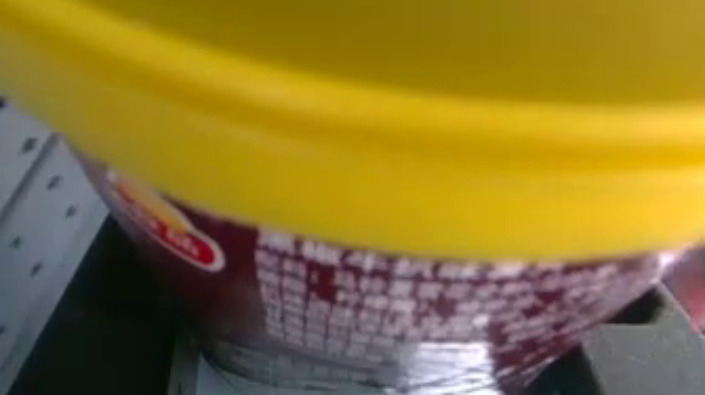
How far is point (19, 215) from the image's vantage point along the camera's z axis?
21.8 cm

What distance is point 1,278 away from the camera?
22.1 cm

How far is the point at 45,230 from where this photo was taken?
0.236m

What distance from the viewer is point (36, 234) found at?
23.3 cm
